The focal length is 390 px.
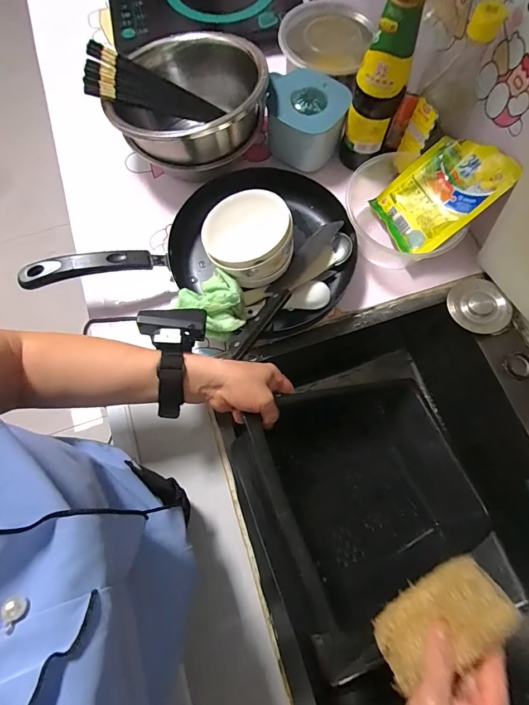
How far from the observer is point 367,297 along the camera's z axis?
1.789ft

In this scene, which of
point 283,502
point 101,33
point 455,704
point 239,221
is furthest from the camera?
point 101,33

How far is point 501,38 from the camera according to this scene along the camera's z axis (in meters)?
0.413

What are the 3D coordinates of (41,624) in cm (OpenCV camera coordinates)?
(-9.8, 11.9, 18.0)

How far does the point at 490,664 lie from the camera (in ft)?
0.993

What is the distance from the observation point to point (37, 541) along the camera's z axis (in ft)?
0.622

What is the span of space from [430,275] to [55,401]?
1.653 feet

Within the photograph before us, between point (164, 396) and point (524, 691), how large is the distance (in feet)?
1.639

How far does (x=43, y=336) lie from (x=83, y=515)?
22.7 cm

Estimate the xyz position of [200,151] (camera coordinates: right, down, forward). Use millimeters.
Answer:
(-89, -280, 525)

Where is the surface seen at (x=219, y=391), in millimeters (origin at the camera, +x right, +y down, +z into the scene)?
(-46, 38, 402)

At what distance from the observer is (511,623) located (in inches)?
11.78

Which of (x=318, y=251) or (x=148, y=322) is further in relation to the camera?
(x=318, y=251)

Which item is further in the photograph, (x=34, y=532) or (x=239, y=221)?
(x=239, y=221)

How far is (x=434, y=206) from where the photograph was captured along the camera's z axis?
0.519 m

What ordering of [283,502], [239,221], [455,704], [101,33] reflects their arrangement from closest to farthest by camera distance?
[455,704] < [283,502] < [239,221] < [101,33]

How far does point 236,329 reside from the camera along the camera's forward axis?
48.2cm

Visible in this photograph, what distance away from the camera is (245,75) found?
0.567 m

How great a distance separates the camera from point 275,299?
479 mm

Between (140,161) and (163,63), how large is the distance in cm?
15.9

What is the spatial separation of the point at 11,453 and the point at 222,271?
0.325m

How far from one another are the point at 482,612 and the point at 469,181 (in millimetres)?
466

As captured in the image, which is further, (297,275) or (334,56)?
(334,56)
